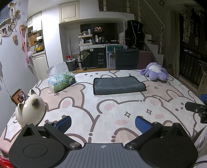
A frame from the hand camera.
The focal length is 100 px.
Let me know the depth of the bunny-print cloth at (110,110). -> about 41.4cm
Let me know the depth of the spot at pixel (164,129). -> about 8.4cm
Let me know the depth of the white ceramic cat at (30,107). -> about 31.0cm
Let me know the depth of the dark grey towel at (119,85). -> about 56.5cm
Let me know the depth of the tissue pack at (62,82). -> about 54.9cm
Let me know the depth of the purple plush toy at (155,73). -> about 60.7cm
